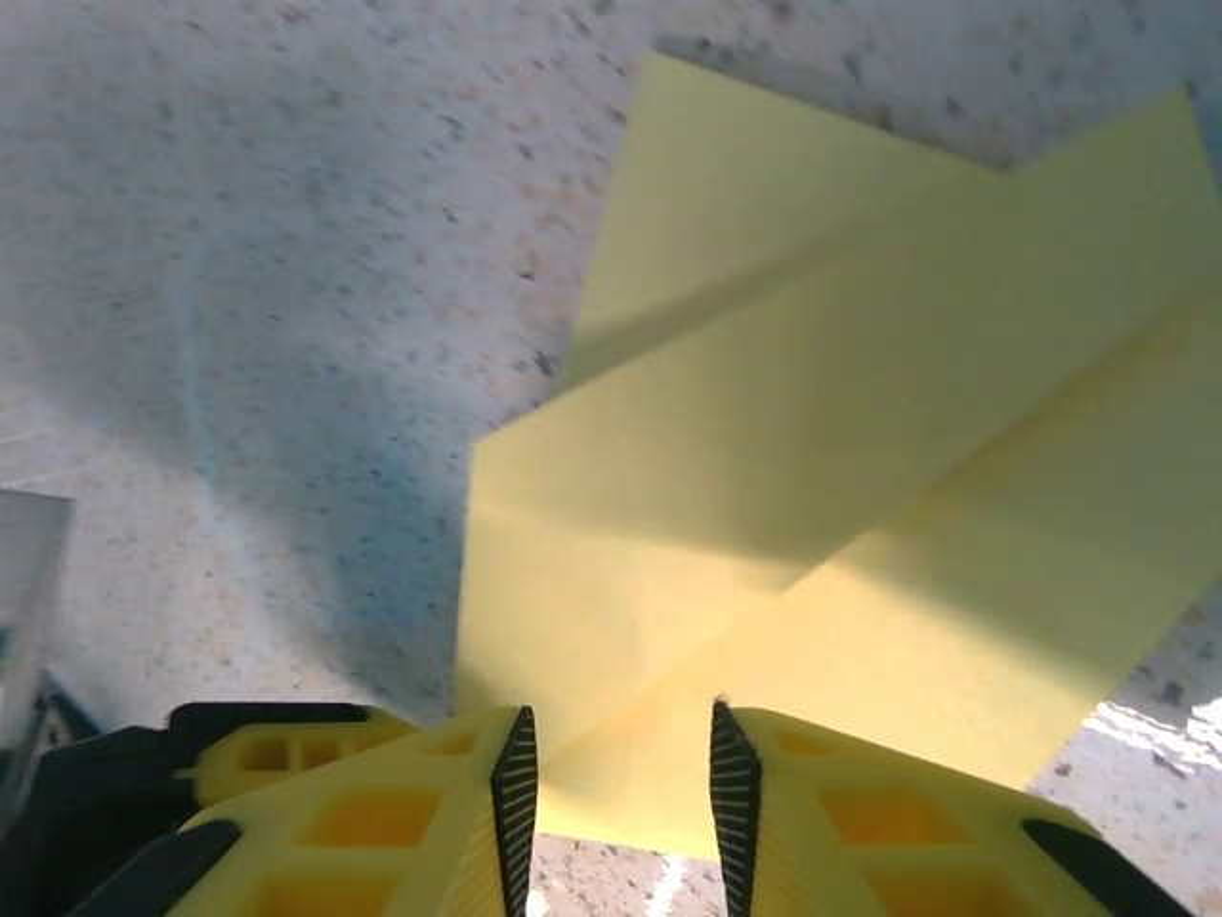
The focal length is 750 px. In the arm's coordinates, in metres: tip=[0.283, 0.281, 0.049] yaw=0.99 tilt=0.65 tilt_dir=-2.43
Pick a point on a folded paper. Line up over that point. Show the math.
Folded paper: pixel (860, 497)
Going straight down, the gripper lands at: (761, 620)
Gap right in the picture ~ 0.015 m
Gap up in the picture ~ 0.025 m
Picture right, in the arm's axes = (cos(yaw), sin(yaw)) = (cos(0.99), sin(0.99)) = (0.549, 0.836)
Picture up, in the arm's axes = (-sin(yaw), cos(yaw)) = (-0.836, 0.549)
Move = gap right * picture right + gap up * picture up = 0.015 * (0.549, 0.836) + 0.025 * (-0.836, 0.549) = (-0.013, 0.026) m
New position = tip + move = (0.283, 0.281) + (-0.013, 0.026) = (0.270, 0.307) m
Distance to move = sqrt((-0.013)**2 + 0.026**2) = 0.029 m
Already lined up (within 0.02 m)? 0.029 >= 0.02, so no
